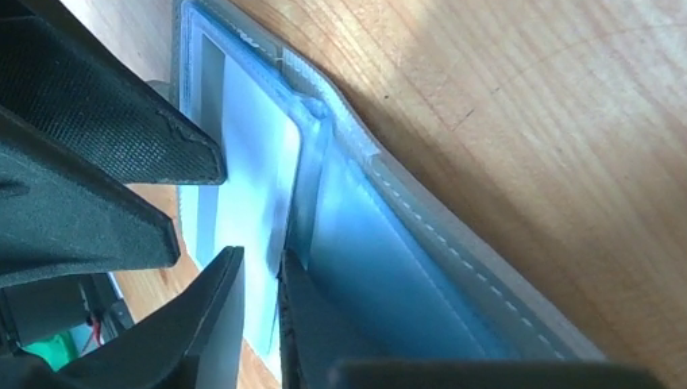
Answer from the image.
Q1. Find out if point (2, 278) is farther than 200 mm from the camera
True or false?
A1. False.

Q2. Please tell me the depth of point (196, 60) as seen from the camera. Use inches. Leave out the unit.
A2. 6.3

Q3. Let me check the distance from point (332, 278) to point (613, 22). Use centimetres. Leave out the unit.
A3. 8.2

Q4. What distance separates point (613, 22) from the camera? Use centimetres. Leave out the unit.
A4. 7.5

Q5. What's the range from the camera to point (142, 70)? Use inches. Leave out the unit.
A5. 8.7

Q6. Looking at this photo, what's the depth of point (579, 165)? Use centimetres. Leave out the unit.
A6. 8.5

